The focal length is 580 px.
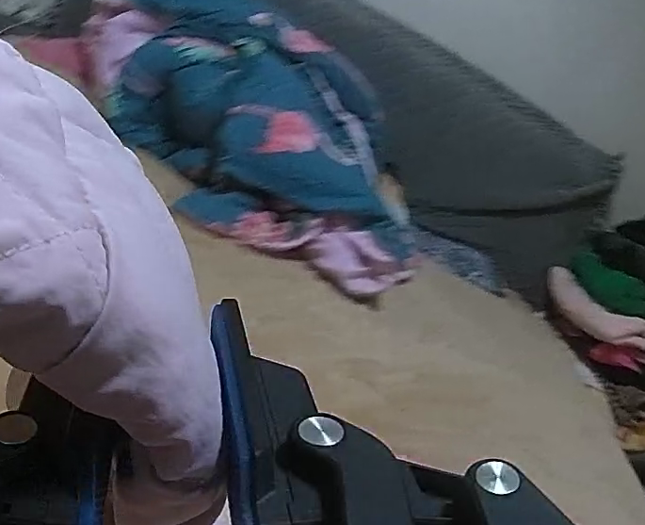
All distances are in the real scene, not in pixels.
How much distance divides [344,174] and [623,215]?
158.8 cm

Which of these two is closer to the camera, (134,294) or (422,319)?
(134,294)

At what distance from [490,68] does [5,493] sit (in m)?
2.254

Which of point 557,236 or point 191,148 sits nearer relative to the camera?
point 191,148

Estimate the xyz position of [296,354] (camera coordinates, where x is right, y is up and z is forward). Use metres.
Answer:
(-0.034, -0.128, 0.807)

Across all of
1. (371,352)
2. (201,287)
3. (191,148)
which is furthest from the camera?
(191,148)

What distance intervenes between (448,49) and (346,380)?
1.595 meters

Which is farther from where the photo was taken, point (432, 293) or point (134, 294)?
point (432, 293)

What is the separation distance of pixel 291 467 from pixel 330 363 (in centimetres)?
77.0

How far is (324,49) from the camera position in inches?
56.07

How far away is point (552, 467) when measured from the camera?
920mm

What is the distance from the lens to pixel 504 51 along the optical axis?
6.741 ft

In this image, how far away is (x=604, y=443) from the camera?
1.172 meters

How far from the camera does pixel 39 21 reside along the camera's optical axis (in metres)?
1.884

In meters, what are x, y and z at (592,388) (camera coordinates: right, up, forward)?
(0.836, -0.394, 1.602)

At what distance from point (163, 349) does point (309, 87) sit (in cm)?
130.6

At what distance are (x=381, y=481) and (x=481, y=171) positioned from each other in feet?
6.618

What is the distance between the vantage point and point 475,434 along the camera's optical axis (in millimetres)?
885

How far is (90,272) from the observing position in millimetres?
60

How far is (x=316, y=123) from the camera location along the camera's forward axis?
1219 millimetres

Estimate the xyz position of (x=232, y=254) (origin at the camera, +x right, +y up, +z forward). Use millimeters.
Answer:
(-154, 13, 984)

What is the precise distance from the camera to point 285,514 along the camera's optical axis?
7.0 centimetres

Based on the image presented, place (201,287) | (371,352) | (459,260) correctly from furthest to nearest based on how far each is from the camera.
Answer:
(459,260) → (371,352) → (201,287)
